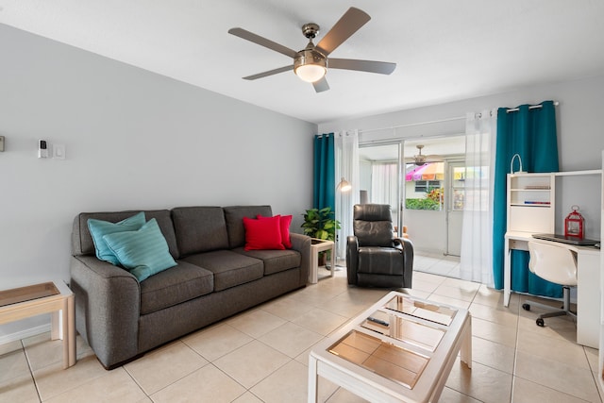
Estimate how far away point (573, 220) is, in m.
2.930
